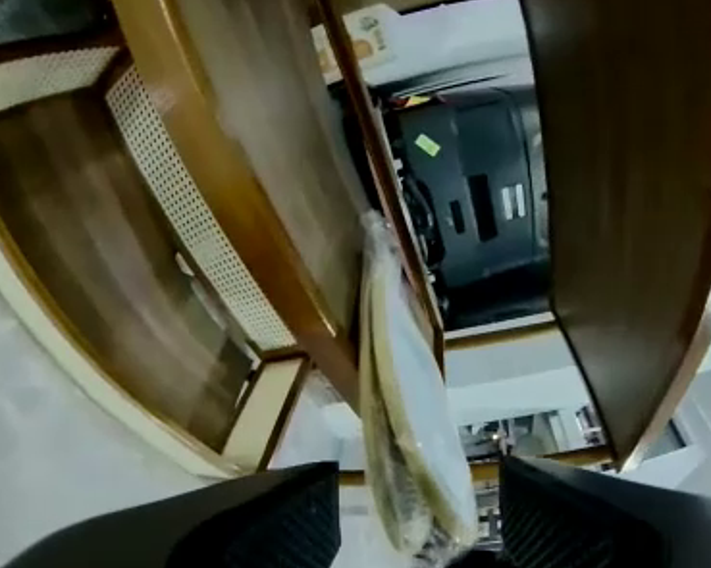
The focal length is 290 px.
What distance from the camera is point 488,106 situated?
659 mm

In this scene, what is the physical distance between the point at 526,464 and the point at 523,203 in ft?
2.776

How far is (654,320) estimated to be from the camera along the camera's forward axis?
0.132 metres

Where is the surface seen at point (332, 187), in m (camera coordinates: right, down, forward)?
(-0.022, -0.088, 0.270)

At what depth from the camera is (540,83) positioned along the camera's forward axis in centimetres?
25.6

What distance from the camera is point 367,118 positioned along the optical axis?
33.7 cm

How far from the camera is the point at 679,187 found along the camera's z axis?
0.092m

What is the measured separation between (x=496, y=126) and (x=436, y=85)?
0.283 meters

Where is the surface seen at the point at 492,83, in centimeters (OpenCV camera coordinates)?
(37.6, -62.6, 74.9)

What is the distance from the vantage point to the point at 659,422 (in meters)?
0.131

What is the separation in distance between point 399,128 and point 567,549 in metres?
0.838

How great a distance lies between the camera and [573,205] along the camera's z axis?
0.252 metres

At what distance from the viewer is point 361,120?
34.1cm

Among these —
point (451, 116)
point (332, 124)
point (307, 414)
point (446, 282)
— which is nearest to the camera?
point (332, 124)

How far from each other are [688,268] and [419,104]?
30.82 inches

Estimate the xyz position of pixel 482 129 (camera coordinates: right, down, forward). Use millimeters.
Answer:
(307, -410, 674)

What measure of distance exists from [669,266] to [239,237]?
0.230 metres

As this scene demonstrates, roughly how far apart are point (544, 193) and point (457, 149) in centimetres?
27.8

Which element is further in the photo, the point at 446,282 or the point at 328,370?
the point at 446,282

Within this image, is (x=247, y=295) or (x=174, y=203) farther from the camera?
(x=247, y=295)

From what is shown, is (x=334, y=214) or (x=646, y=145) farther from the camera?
(x=334, y=214)

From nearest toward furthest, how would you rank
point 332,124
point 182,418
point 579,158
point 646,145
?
1. point 646,145
2. point 579,158
3. point 332,124
4. point 182,418

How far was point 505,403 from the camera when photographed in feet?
2.336
